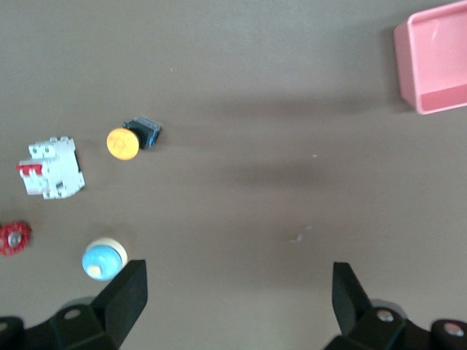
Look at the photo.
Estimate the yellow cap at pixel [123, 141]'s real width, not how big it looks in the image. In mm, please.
Approximately 38 millimetres

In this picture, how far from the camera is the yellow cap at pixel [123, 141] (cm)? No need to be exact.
Approximately 38 centimetres

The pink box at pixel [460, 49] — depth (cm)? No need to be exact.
Approximately 40 centimetres

